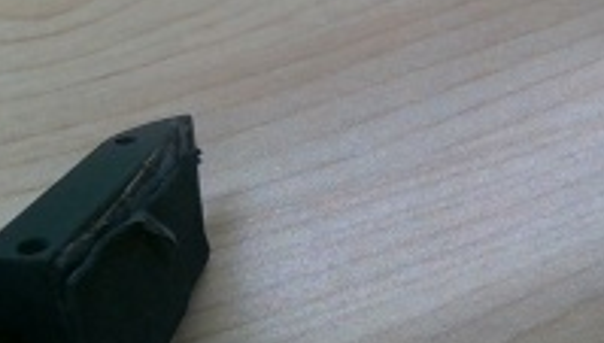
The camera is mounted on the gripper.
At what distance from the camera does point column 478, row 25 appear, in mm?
approximately 116 millimeters
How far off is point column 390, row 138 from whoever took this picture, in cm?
approximately 10.9 centimeters
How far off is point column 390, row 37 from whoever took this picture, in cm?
approximately 11.7 centimeters
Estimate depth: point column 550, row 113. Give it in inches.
approximately 4.2 inches
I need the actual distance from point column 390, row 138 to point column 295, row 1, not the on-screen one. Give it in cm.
approximately 3.4 centimeters
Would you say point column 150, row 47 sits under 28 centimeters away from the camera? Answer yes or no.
yes
